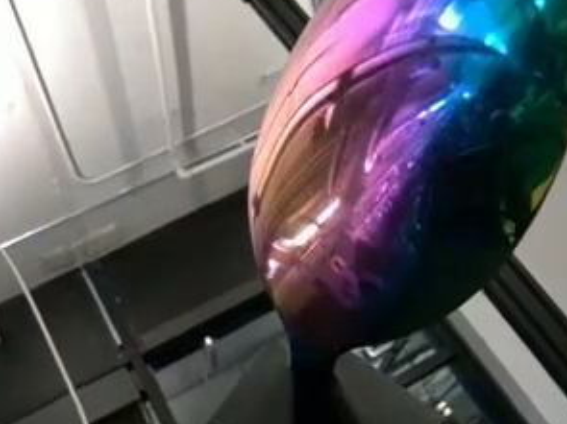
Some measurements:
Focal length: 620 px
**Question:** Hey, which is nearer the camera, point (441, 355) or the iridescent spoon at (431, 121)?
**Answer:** The iridescent spoon at (431, 121).

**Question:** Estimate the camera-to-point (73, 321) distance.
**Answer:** 3.03 metres.

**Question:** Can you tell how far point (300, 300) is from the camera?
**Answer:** 0.09 metres.

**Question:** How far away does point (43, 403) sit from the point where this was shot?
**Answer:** 2.76 metres.

